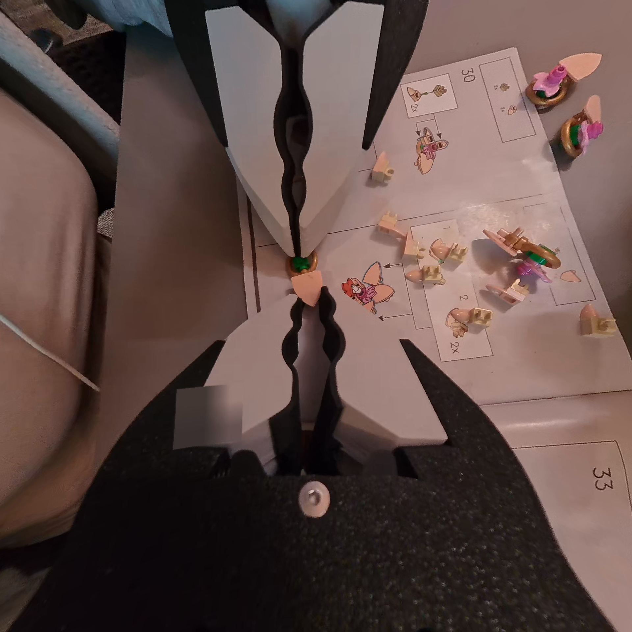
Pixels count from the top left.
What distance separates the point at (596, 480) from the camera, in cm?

It's about 11.2 cm away.

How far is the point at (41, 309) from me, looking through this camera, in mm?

Estimated at 138 mm.

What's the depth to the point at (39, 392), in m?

I'd estimate 0.134 m.

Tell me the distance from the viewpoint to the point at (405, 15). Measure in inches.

The depth is 3.5 in.

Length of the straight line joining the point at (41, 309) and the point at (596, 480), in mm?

That's roughly 273 mm.

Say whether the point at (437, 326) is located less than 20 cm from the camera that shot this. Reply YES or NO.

YES

